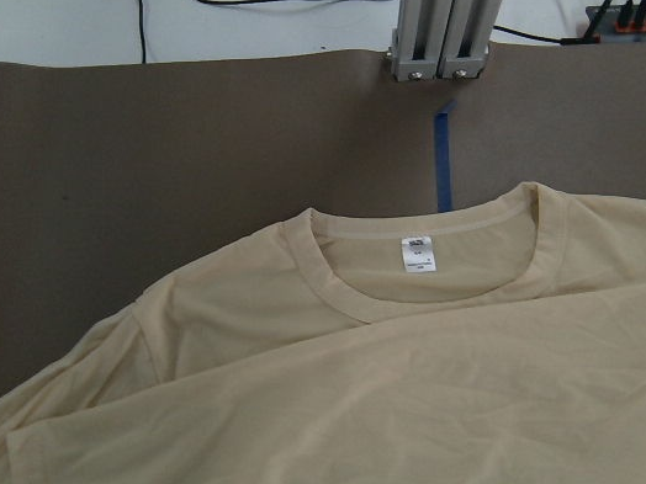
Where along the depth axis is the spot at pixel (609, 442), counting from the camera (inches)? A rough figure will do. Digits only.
14

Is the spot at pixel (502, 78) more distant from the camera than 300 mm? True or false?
true

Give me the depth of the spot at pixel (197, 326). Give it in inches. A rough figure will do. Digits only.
15

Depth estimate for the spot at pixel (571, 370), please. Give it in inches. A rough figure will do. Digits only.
14

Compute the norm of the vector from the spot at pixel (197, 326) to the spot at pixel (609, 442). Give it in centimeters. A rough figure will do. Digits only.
27

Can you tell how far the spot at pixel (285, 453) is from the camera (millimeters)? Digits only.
352

